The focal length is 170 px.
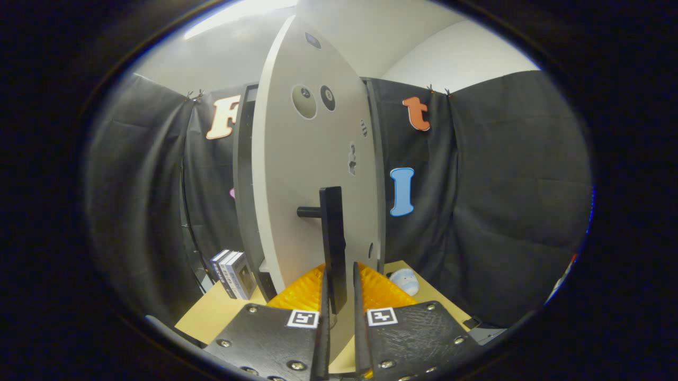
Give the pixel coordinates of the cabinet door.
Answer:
(307, 174)

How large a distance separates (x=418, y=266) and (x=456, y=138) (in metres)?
1.044

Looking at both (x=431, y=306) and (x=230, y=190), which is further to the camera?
(x=230, y=190)

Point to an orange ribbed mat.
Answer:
(302, 291)

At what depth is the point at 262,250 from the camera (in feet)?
1.592

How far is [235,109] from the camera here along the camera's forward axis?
2.322ft

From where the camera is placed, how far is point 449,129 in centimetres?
91.2

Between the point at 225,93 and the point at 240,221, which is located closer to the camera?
the point at 240,221

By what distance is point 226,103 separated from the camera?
27.06 inches

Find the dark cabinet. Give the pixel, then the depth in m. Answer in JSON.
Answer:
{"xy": [244, 180], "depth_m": 0.416}

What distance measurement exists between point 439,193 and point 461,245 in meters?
0.449

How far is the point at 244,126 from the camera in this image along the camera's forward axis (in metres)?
0.392

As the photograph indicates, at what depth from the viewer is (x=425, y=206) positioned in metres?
0.969

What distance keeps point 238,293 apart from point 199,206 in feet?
1.905

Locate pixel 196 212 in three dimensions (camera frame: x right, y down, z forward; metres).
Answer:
(-0.835, 0.102, 0.718)

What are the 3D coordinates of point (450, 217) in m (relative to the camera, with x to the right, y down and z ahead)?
(0.721, 0.154, 1.007)

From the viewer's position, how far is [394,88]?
82.8cm

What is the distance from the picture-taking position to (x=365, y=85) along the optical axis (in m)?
0.397

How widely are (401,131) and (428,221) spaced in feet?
2.117

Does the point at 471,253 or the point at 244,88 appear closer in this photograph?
the point at 244,88

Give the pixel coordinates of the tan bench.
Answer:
(212, 315)
